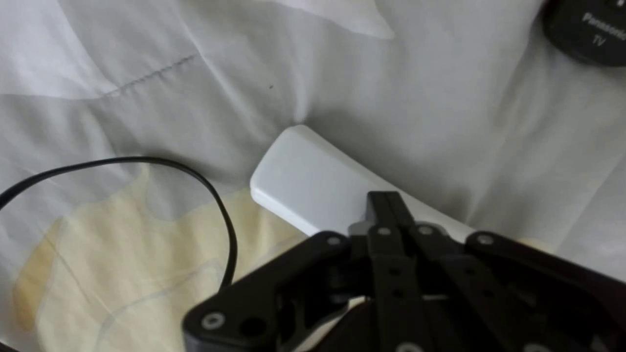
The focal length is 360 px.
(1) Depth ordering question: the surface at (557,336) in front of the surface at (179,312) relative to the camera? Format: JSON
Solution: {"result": true}
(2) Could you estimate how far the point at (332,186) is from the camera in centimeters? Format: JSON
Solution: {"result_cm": 17.6}
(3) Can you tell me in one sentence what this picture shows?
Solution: A black gripper is over a smooth white object on wrinkled pale fabric, with a thin black cord to the left and part of a black Panasonic TV remote at the top right.
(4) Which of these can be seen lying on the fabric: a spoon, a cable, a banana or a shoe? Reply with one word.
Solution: Cable
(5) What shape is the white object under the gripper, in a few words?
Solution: Long with rounded corners
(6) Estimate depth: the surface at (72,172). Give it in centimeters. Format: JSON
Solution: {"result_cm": 18.6}
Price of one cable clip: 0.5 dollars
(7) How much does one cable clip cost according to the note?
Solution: One cable clip costs 0.5 dollars.
